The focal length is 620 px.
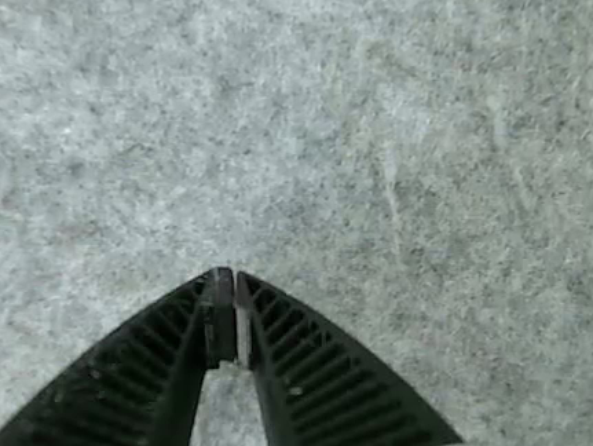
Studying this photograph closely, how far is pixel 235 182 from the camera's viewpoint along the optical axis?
0.512ft

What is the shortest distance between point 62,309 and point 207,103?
0.06 m

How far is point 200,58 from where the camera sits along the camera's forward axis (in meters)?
0.15

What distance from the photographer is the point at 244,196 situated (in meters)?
0.16

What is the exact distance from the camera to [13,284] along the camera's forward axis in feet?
0.50

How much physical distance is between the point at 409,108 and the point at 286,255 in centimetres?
4.9

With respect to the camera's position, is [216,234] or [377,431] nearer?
[377,431]

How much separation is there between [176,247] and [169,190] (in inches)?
0.56

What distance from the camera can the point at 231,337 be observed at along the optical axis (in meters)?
0.12

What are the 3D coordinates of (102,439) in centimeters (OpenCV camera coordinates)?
(-2.6, 2.9, 8.4)

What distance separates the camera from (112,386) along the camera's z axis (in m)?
0.09

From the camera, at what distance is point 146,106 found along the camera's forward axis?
15.3 centimetres

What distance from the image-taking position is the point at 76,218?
152 millimetres

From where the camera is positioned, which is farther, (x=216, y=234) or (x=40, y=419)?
(x=216, y=234)

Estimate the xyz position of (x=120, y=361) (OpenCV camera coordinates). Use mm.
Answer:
(-28, 22, 98)

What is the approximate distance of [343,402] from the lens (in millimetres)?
92

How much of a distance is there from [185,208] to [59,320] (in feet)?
0.13

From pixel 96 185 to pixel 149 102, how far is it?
0.02m

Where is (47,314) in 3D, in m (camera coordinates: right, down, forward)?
(-0.061, 0.022, 0.152)

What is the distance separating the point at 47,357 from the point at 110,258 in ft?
0.09
